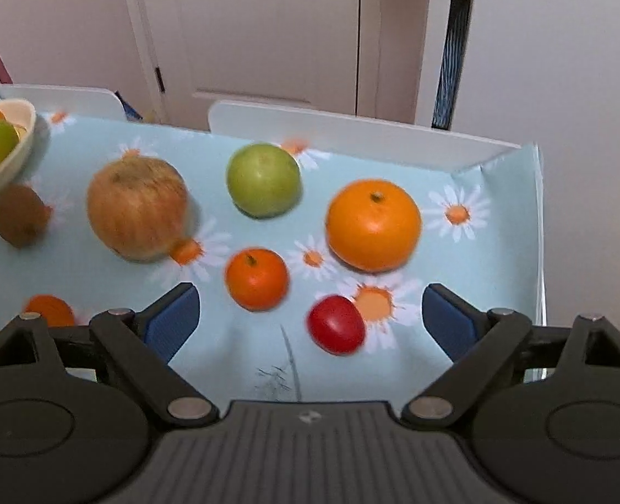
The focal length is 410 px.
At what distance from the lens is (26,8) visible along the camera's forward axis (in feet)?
2.500

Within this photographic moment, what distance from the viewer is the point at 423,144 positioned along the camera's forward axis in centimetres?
30.3

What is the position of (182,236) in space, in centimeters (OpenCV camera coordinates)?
(-9.3, -1.0, 28.9)

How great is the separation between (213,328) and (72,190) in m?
0.198

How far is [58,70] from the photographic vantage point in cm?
97.3

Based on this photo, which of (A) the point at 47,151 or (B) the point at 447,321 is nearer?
(B) the point at 447,321

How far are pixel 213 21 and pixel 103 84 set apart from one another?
0.434 meters

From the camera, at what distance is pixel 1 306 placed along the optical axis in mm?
248

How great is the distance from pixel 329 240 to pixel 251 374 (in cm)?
9.6

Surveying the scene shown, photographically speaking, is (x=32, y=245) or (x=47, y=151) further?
(x=47, y=151)

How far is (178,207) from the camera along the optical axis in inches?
9.87

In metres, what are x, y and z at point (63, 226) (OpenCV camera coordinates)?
(-0.205, -0.015, 0.297)

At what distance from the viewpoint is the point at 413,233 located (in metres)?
0.242

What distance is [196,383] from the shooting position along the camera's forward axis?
0.730 feet

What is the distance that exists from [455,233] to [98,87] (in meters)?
1.314

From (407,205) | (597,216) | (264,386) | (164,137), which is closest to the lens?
(264,386)

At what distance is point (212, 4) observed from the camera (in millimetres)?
1090

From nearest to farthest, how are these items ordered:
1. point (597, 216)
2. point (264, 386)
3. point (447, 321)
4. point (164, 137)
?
point (447, 321) < point (264, 386) < point (164, 137) < point (597, 216)

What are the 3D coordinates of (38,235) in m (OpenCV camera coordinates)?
(-0.226, -0.006, 0.289)

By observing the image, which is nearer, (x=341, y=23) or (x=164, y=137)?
(x=164, y=137)

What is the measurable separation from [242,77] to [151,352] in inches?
54.12

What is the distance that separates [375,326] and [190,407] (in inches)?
7.51

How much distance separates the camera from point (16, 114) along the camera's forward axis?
0.373 m
